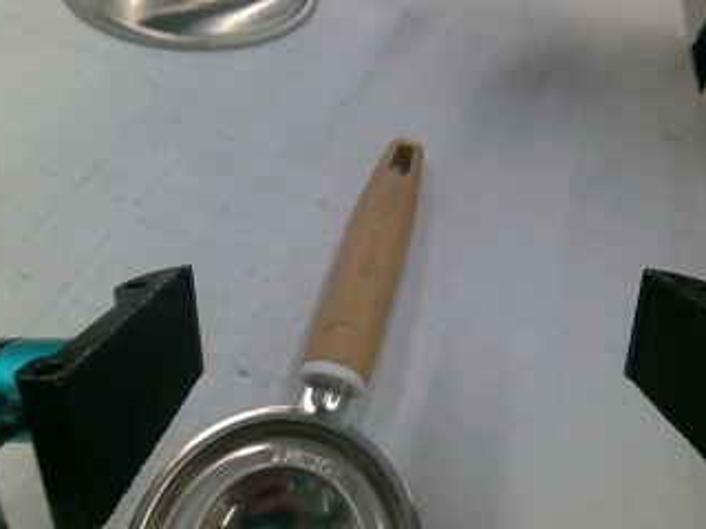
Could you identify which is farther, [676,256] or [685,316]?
[676,256]

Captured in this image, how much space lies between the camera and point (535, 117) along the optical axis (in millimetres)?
261

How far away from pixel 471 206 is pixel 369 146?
5.7cm

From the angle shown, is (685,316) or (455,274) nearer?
(685,316)

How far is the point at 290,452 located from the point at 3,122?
0.192 m

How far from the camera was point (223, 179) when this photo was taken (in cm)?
20.7

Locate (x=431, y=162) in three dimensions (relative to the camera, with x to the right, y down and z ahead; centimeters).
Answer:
(3.8, -4.9, 23.0)

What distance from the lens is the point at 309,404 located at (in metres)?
0.150

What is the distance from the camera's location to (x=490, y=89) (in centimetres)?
27.2

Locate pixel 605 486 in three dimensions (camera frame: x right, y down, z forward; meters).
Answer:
(0.081, 0.071, 0.150)

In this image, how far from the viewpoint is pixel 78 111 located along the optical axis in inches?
8.70

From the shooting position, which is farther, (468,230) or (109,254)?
(468,230)

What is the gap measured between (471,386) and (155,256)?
12.4 centimetres

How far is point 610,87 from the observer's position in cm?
29.0

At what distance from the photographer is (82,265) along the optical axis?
0.573 feet

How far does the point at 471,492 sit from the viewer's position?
145 mm

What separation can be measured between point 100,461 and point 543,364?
0.150 meters

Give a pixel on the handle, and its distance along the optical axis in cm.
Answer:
[369,274], 16.7 cm
